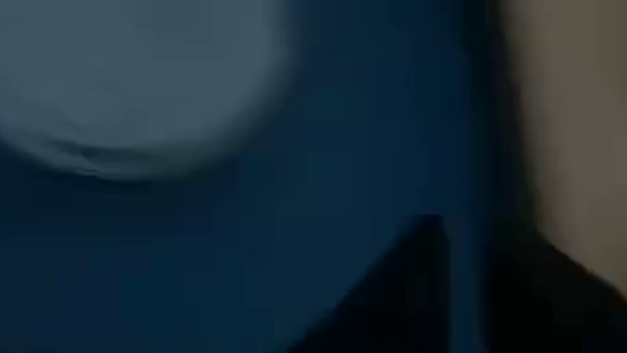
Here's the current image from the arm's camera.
- How far away from the viewer does point (280, 317) sit? Round it. Tell me briefly.
- The range from the camera to point (280, 317) is 21 centimeters.
- the depth at point (296, 161)? Round it. Use a full sentence.
- As far as I can tell, point (296, 161) is 21 centimeters from the camera.
- Distance between the mid-table tin at (97, 12) and point (514, 263) please
Round it. Use a full sentence.
- As the crow flies, the mid-table tin at (97, 12) to point (514, 263) is 13 centimeters.
- What is the direct line distance between point (296, 161) and point (280, 317)? Round it. Use a full sentence.
- A straight line from point (296, 161) to point (280, 317) would be 5 centimeters long.
- Work out whether point (396, 37) or the mid-table tin at (97, 12) is the more distant one. Use a full sentence.
- Given point (396, 37) and the mid-table tin at (97, 12), the farther one from the lens is point (396, 37).
